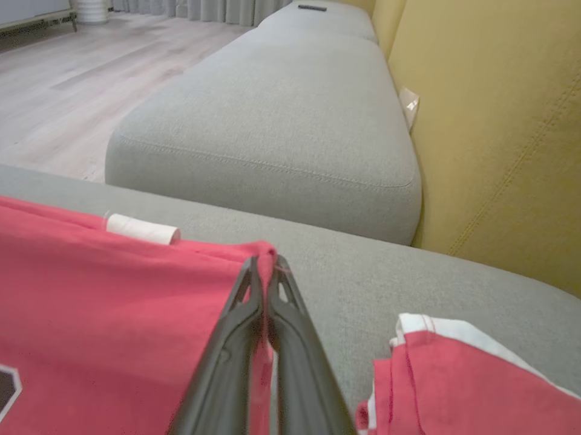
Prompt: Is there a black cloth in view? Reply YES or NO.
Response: NO.

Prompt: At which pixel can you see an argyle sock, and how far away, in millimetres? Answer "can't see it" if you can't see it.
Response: can't see it

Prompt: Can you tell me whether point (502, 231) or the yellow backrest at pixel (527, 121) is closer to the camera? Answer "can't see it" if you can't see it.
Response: yellow backrest at pixel (527, 121)

